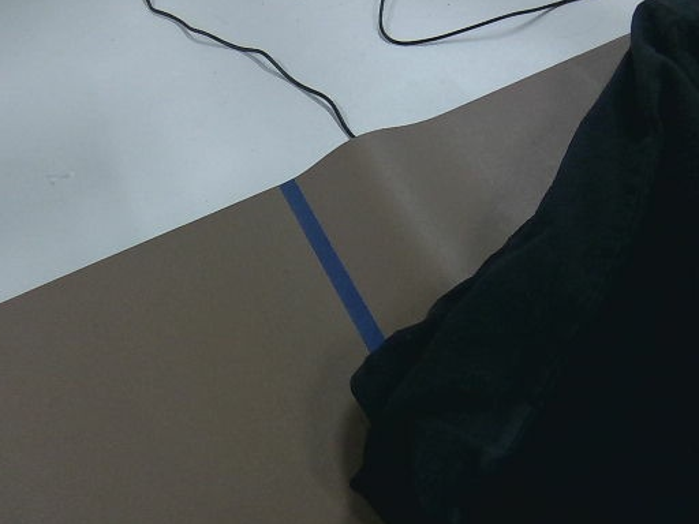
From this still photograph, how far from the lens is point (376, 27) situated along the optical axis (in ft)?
2.028

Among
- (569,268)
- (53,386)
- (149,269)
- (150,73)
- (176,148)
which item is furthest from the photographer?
(150,73)

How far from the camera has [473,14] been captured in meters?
0.614

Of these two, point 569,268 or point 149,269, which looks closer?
point 569,268

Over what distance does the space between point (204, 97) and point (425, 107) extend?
20.5cm

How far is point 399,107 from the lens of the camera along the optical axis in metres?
0.557

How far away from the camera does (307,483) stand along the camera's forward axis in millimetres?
286

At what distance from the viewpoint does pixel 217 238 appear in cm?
36.7

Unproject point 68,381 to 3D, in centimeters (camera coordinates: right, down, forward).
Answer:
(-14.5, 6.2, 32.8)

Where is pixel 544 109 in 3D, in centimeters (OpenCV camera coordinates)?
(12.0, -9.4, 39.2)

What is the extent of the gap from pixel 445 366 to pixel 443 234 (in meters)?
0.102

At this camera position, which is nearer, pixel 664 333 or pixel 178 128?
pixel 664 333

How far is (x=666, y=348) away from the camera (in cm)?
28.1

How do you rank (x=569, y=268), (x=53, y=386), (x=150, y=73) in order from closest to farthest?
(x=569, y=268)
(x=53, y=386)
(x=150, y=73)

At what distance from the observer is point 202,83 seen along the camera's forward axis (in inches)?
23.69

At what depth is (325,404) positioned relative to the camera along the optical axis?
1.002 ft

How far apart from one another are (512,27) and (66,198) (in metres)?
0.430

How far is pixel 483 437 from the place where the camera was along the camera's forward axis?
0.830 feet

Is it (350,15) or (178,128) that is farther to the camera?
(350,15)

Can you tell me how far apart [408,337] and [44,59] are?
552 millimetres

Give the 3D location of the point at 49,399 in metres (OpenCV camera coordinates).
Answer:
(-0.153, 0.070, 0.324)

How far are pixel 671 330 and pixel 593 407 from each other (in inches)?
1.95

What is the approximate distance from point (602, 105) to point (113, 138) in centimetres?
42.8
